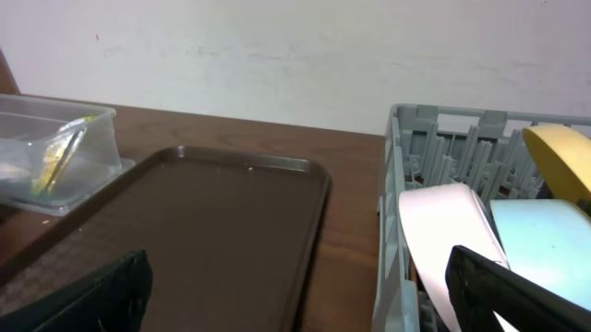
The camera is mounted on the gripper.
lateral correction for the black tray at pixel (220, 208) = Left
fingers to the black tray forward along the tool axis = 26 cm
